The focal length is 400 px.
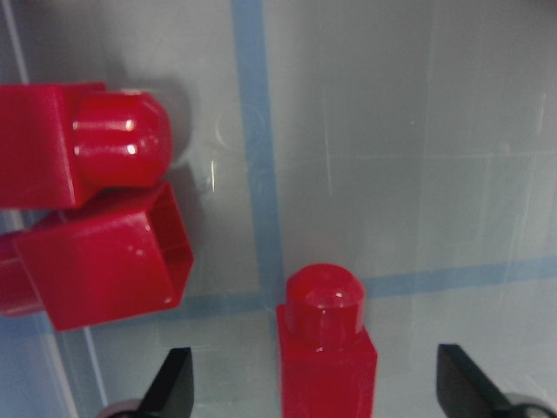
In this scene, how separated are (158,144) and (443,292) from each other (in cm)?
13.0

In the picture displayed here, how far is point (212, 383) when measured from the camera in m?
0.174

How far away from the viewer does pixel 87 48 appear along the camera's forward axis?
0.129 m

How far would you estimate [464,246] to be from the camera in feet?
0.542

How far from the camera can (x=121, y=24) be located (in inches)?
5.03

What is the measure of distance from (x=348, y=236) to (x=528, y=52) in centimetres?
9.2

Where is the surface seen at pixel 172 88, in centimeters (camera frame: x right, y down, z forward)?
(-3.6, -4.1, 13.5)

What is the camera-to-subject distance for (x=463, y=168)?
15.4 cm

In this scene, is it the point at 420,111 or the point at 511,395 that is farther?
the point at 511,395

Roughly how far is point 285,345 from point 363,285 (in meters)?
0.047

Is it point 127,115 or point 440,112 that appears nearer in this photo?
point 127,115

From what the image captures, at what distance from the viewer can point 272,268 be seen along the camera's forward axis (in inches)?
6.29

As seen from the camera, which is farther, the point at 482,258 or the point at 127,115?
the point at 482,258

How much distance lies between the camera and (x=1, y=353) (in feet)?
0.433

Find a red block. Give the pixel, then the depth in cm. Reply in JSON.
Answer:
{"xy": [327, 344], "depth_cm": 13.2}

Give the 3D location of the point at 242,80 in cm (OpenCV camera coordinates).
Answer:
(-1.3, -4.4, 13.7)

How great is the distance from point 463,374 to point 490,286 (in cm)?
6.3

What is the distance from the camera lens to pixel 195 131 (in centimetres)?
14.0
